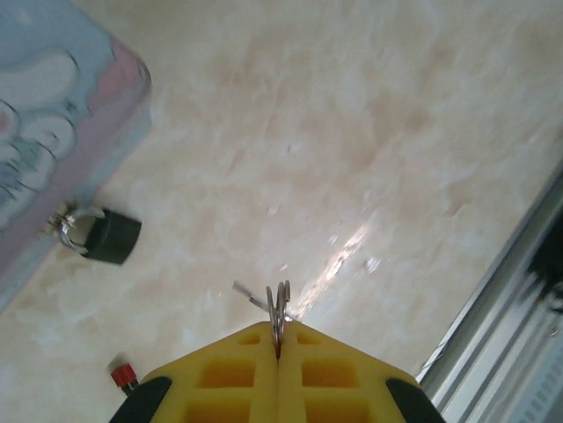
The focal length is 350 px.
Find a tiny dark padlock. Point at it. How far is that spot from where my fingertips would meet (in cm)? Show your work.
Where the fingertips would meet: pixel (278, 340), depth ≈ 9.4 cm
Tiny dark padlock: pixel (112, 235), depth ≈ 20.7 cm
Ahead = object depth - fingertip depth = 20.7 - 9.4 = 11.3 cm
Right of the fingertips ≈ -9.9 cm
Down from the fingertips ≈ -2.1 cm
Total distance = √(ahead² + right² + down²) = √(11.3² + (-9.9)² + (-2.1)²) = 15.2 cm
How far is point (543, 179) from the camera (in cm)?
35.1
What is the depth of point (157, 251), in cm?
23.9
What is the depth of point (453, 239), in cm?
31.5
